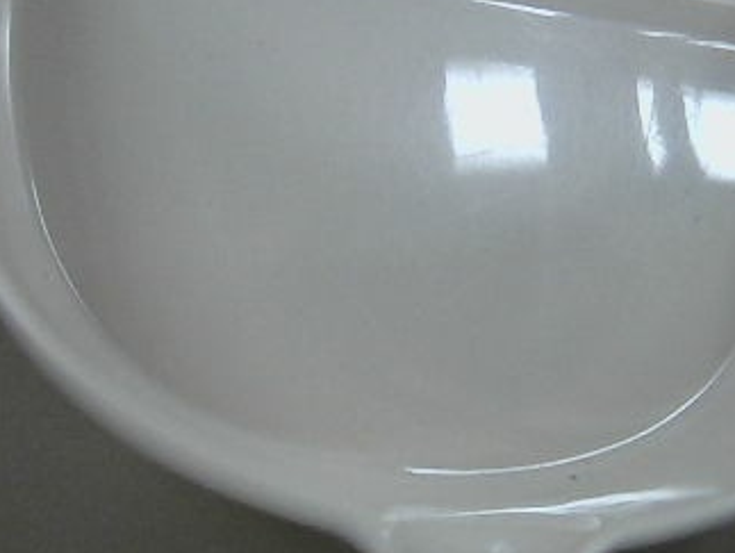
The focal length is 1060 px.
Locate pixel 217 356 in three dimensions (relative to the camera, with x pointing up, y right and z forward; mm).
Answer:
(-18, -35, 246)

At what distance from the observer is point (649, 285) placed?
261 millimetres

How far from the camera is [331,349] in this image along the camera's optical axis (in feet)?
0.82

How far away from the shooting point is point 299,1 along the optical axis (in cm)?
27.0

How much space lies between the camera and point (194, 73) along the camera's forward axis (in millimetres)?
262

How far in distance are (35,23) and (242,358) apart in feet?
0.31

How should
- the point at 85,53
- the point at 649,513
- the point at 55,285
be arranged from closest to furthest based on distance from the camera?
the point at 649,513, the point at 55,285, the point at 85,53

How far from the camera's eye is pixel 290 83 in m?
0.26

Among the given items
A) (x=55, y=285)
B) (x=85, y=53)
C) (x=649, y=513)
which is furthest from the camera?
(x=85, y=53)

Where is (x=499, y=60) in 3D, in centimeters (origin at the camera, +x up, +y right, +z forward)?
(5.5, 3.4, 27.2)

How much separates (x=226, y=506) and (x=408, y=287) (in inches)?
2.62

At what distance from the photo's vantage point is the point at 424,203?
0.26m

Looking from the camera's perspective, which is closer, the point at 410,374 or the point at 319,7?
the point at 410,374

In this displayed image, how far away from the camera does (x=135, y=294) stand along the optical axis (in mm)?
248

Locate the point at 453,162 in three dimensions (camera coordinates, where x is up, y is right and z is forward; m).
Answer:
(0.028, 0.022, 0.264)

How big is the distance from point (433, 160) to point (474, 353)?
49 mm

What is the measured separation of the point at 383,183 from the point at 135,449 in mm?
86

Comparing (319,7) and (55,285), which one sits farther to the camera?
(319,7)

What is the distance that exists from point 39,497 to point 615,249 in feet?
0.49

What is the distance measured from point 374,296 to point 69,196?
7.5 cm

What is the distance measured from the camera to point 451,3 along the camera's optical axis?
274 millimetres

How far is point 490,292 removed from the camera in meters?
0.26
